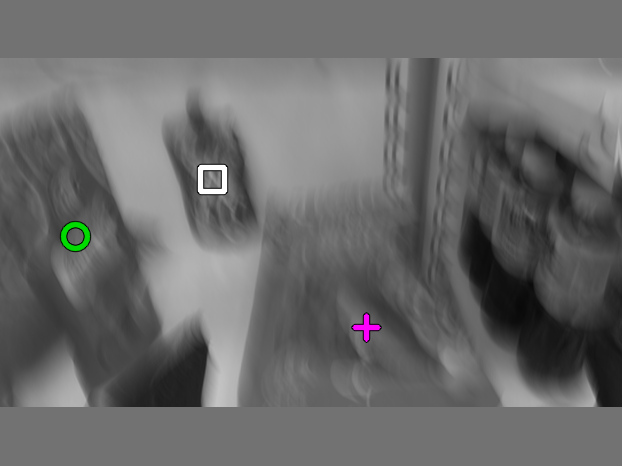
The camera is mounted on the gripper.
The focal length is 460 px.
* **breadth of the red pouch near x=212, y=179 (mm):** 89
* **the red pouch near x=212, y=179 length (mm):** 173
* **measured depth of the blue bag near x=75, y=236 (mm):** 348
